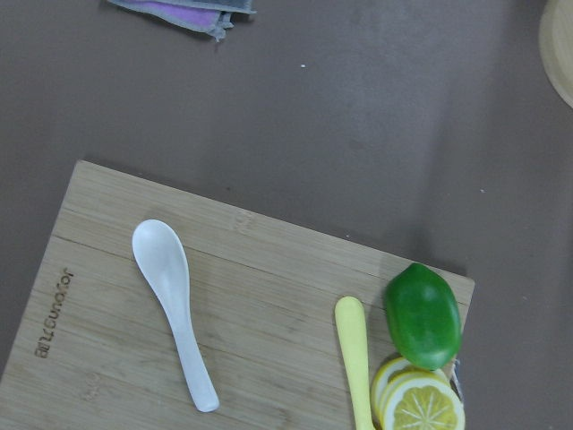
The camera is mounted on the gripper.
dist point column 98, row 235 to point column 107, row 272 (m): 0.031
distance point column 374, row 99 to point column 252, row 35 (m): 0.118
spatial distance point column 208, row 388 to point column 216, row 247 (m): 0.104
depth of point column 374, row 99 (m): 0.350
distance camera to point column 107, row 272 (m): 0.325
